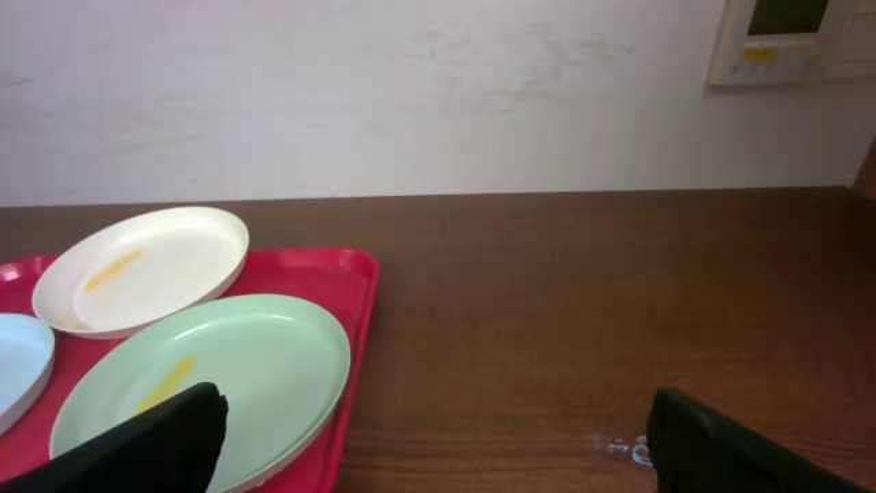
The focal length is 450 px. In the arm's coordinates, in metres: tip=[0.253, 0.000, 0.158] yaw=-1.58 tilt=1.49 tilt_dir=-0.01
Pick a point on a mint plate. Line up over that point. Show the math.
Mint plate: pixel (260, 367)
Spot straight below the gripper: below the image
Gap right in the image ≈ -0.140 m
Gap up in the image ≈ 0.182 m
Image right, in the arm's axes = (cos(yaw), sin(yaw)) = (cos(-1.58), sin(-1.58)) = (-0.009, -1.000)
Image up, in the arm's axes = (-sin(yaw), cos(yaw)) = (1.000, -0.009)
Move = gap right × image right + gap up × image up = -0.140 × (-0.009, -1.000) + 0.182 × (1.000, -0.009) = (0.183, 0.138) m
New position = tip + move = (0.253, 0.000) + (0.183, 0.138) = (0.436, 0.138) m
Distance to move = √(0.183² + 0.138²) = 0.229 m
Lined up already (within 0.02 m)? 0.229 ≥ 0.02, so no
